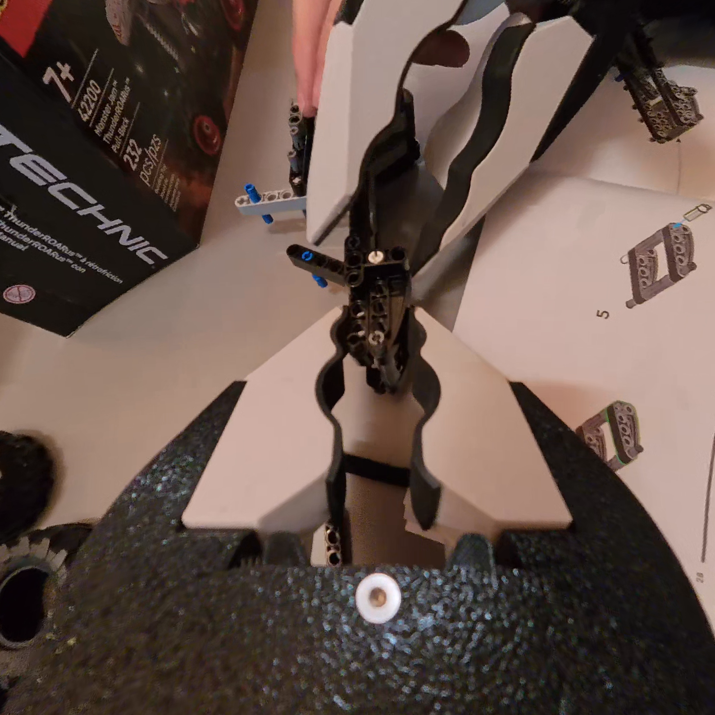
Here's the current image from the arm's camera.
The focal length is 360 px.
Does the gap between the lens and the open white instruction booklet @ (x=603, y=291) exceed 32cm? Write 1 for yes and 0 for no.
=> 0
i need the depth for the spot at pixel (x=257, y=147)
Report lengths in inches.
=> ~9.2in
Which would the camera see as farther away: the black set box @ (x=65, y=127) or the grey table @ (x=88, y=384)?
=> the grey table
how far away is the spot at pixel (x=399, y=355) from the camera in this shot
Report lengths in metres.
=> ~0.144m
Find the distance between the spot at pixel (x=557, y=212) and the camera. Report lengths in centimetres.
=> ~16.6cm
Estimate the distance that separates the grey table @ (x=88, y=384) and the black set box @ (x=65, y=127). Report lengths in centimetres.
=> ~12.6cm
